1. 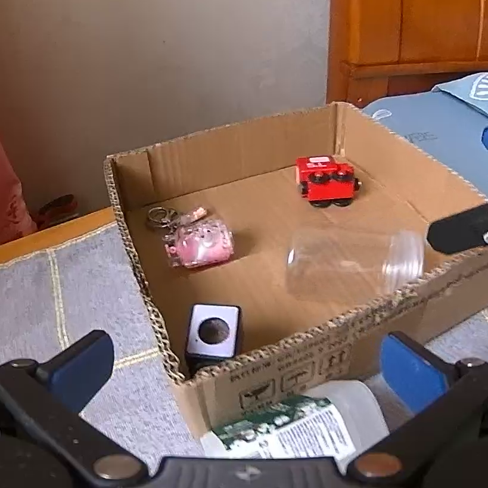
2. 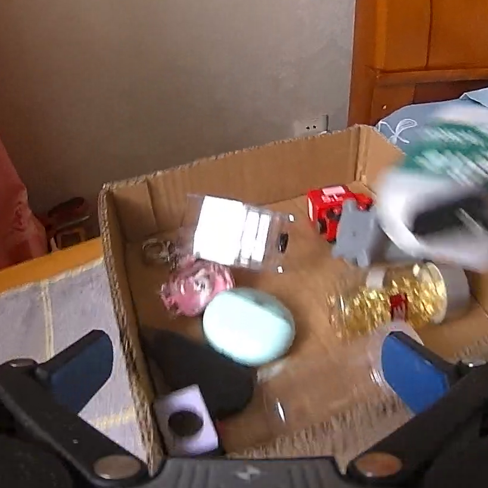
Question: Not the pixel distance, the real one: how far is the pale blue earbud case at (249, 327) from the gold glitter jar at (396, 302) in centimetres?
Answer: 9.3

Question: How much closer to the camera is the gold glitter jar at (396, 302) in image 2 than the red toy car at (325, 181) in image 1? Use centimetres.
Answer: 12.5

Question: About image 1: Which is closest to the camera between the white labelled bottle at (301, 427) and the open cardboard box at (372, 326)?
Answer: white labelled bottle

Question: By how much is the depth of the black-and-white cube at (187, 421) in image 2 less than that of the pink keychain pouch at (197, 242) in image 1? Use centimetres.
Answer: 13.1

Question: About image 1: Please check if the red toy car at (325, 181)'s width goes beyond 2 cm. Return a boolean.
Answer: true

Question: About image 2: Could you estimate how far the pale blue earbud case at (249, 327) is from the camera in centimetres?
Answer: 27.3

